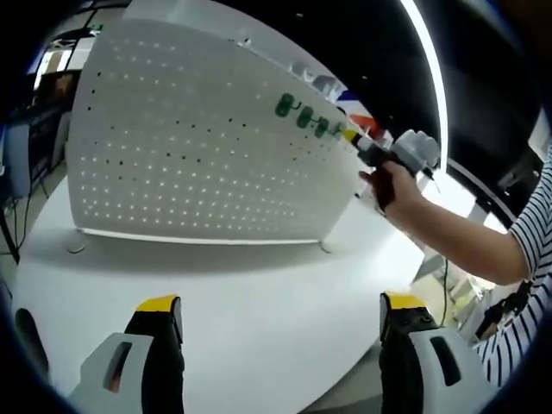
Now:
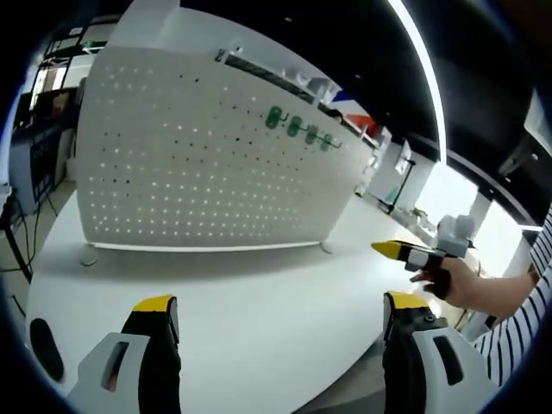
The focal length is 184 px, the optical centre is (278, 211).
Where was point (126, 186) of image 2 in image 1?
[119, 168]
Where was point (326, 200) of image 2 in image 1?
[329, 197]
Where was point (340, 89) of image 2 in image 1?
[345, 88]
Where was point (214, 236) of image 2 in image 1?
[210, 228]
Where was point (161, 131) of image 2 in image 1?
[163, 110]
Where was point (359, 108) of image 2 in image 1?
[362, 109]
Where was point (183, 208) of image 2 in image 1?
[179, 195]
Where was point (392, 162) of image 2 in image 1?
hidden
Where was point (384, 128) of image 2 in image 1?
[386, 131]
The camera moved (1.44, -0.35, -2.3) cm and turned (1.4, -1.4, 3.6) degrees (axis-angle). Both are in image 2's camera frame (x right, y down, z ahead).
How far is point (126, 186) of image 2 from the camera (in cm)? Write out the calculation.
Match in image 1: (119, 168)
Lens distortion: too large to triangulate
Depth ~ 22.9 cm
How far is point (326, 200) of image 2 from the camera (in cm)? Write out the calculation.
Match in image 1: (329, 197)
Lens distortion: small
Without the rotation = (329, 197) rotated by (-1.4, 1.4, -3.6) degrees = (333, 198)
Shift in x = 333 - 326 = 7 px, too small to triangulate
Depth ~ 52.4 cm
